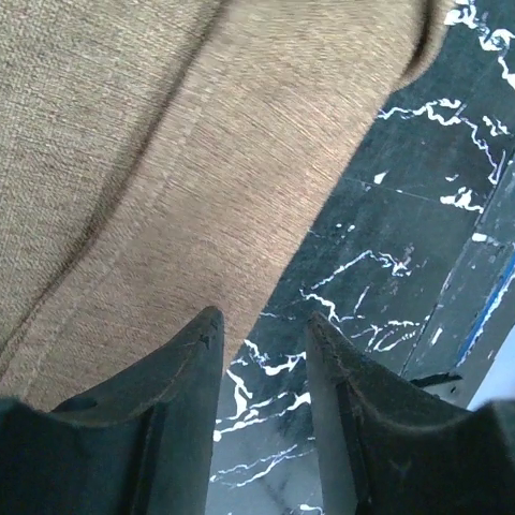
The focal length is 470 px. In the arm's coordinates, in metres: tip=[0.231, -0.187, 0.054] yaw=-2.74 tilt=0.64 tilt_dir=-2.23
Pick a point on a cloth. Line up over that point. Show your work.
Cloth: pixel (86, 150)
Going straight down, the gripper lands at: (223, 278)
Error right in the image: about -0.035 m
Error up in the image: about 0.052 m
Image right, in the arm's axes = (cos(yaw), sin(yaw)) = (cos(-2.74), sin(-2.74)) = (-0.920, -0.391)
Image up, in the arm's axes = (-sin(yaw), cos(yaw)) = (0.391, -0.920)
Move = error right * image right + error up * image up = -0.035 * (-0.920, -0.391) + 0.052 * (0.391, -0.920) = (0.053, -0.034) m
Target = tip + move = (0.231, -0.187) + (0.053, -0.034) = (0.284, -0.221) m
Distance to move = sqrt(0.053^2 + (-0.034)^2) = 0.063 m
Lined up before moving (within 0.02 m)? 0.063 >= 0.02, so no
